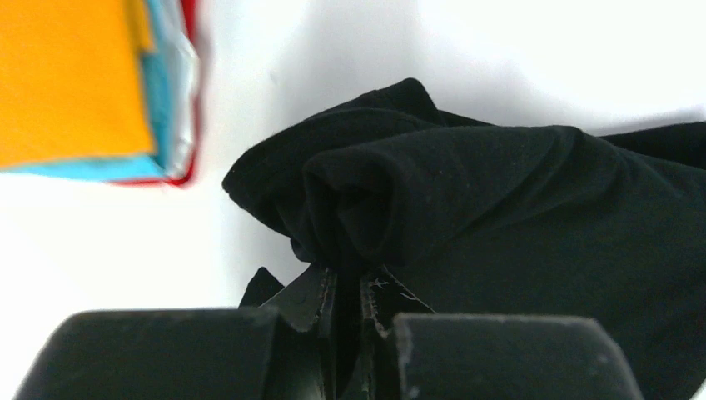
Say the depth of the black cloth at <433, 209>. No need to be exact.
Answer: approximately 12 centimetres
Report the depth value at the spot at pixel <67, 90>. No need to be exact.
Answer: approximately 16 centimetres
I'm checking: the spot at pixel <415, 106> further than 30 centimetres from the camera? True or false?
Answer: false
Please report the distance between the lens and the spot at pixel <453, 43>. No need to be exact.
Answer: approximately 21 centimetres
